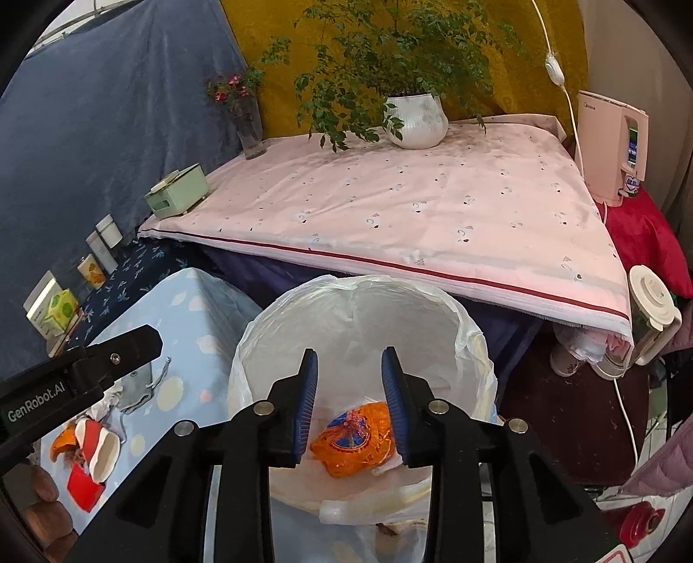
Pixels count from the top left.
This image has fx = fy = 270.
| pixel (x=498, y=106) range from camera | 55 cm. |
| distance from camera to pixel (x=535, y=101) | 46 cm. |
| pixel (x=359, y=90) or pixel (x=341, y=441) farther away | Pixel (x=359, y=90). |
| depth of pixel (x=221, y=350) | 33 cm. |
